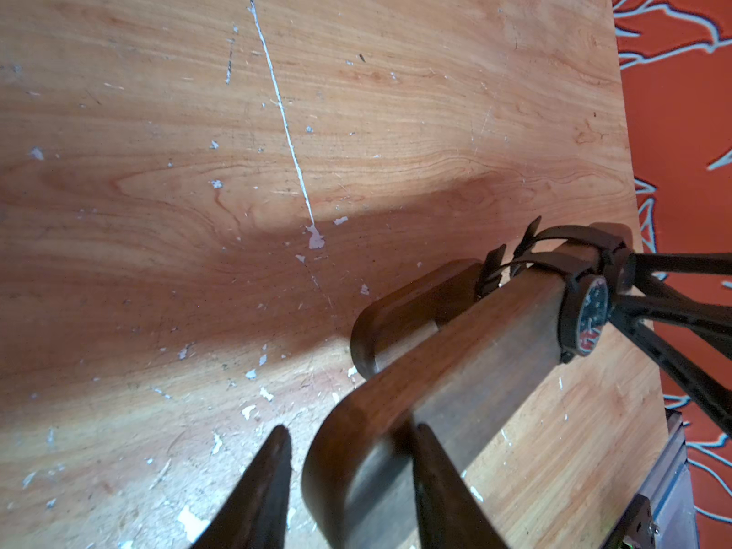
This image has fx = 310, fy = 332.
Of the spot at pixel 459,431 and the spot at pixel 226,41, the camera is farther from the spot at pixel 226,41.
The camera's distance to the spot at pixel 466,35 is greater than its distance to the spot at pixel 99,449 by 6.2 inches.
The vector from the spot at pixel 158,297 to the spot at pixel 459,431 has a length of 5.2 inches.
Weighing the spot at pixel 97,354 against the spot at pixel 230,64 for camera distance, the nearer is the spot at pixel 97,354.
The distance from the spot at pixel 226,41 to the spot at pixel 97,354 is 5.9 inches.
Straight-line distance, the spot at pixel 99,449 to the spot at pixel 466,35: 14.4 inches.
